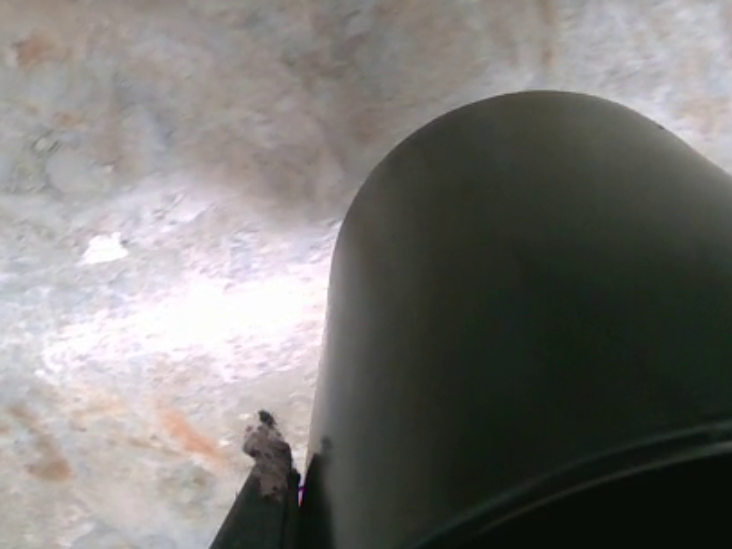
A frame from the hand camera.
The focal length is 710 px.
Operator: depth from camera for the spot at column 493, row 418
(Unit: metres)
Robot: about 0.068 metres
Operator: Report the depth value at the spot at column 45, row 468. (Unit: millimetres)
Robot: about 210 millimetres
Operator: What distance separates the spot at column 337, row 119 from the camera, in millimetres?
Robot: about 196 millimetres
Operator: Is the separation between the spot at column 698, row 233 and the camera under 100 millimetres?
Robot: yes
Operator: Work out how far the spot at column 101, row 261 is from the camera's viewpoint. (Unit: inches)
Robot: about 7.5 inches
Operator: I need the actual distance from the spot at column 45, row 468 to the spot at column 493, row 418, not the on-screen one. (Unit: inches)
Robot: about 7.3 inches
